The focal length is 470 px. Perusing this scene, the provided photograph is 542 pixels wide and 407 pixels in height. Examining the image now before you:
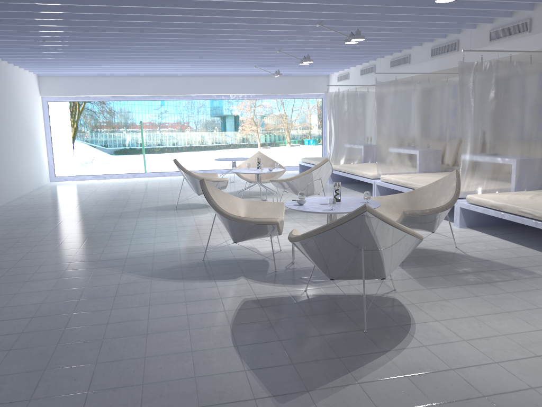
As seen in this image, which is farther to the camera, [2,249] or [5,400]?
[2,249]

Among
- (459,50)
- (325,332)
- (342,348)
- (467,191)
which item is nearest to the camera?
(342,348)

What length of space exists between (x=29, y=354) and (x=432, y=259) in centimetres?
321

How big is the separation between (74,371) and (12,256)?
2.75 m

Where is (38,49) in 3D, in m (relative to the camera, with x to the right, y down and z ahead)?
(-3.56, -2.37, 7.21)

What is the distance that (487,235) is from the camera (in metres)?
5.02

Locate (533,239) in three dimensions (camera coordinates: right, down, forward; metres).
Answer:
(2.68, 0.37, 4.80)

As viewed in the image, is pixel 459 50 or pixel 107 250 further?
pixel 459 50

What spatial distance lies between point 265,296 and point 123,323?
3.25 feet

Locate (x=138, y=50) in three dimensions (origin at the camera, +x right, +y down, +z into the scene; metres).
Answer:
(-2.12, -2.46, 7.53)

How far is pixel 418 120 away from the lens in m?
7.52

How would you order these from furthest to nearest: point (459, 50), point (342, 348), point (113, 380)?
point (459, 50)
point (342, 348)
point (113, 380)

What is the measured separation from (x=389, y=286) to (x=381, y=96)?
450cm

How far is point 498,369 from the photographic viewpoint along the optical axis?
2.32m

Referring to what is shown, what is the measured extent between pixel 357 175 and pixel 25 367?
6.56 m

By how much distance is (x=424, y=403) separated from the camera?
2.06m

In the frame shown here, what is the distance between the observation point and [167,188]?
9555 millimetres

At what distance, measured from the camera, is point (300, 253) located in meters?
4.49

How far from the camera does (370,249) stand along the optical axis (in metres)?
2.86

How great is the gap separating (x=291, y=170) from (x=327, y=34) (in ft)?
19.8

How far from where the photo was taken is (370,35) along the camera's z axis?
22.5ft

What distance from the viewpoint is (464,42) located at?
670cm

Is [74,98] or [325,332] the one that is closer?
[325,332]
